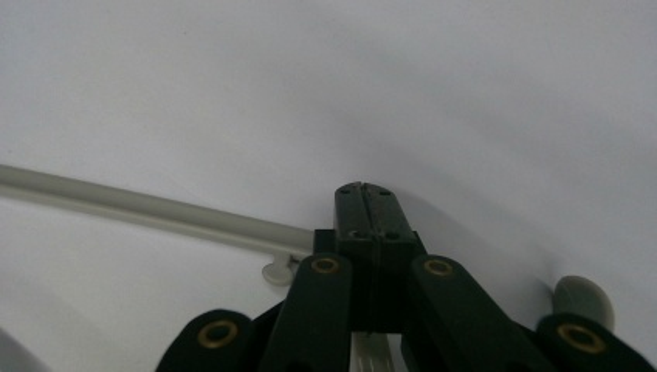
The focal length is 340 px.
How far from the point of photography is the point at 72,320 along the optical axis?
108 mm

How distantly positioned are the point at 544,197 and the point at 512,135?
2.5 centimetres

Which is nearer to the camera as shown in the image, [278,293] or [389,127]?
[278,293]

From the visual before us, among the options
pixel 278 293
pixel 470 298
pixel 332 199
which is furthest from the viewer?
pixel 332 199

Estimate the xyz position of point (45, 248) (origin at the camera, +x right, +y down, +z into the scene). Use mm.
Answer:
(-96, 21, 114)

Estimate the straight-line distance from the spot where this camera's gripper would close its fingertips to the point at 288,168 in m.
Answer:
0.029

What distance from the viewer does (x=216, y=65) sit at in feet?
0.427

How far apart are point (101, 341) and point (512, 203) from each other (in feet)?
0.480

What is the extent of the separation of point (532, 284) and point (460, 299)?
2.55 inches

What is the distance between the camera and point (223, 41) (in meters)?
0.133

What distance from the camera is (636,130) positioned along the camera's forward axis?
0.127 metres

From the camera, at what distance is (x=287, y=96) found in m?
0.128

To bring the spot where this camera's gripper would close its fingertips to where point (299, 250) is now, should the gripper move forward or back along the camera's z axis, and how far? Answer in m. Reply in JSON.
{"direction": "back", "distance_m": 0.019}

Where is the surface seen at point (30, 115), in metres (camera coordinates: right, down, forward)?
(-0.112, -0.027, 0.125)

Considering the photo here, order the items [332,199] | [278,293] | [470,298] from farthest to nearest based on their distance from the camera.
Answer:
[332,199], [278,293], [470,298]

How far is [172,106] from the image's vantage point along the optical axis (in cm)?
12.7

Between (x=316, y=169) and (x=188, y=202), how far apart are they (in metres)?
0.047

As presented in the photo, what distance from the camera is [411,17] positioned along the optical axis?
0.136 m

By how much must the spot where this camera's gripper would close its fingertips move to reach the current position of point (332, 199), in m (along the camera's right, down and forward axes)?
(-0.007, -0.004, 0.006)

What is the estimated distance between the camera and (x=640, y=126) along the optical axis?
127 millimetres

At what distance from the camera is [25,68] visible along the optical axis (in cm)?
13.0

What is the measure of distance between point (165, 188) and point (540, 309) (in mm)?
123

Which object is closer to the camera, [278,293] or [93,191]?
[278,293]

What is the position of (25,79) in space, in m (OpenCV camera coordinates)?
(-0.116, -0.041, 0.129)

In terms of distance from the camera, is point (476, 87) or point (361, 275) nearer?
point (361, 275)

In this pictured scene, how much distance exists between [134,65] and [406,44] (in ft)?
0.353

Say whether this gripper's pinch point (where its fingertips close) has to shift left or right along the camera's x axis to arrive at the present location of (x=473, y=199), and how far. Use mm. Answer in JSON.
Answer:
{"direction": "right", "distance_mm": 43}
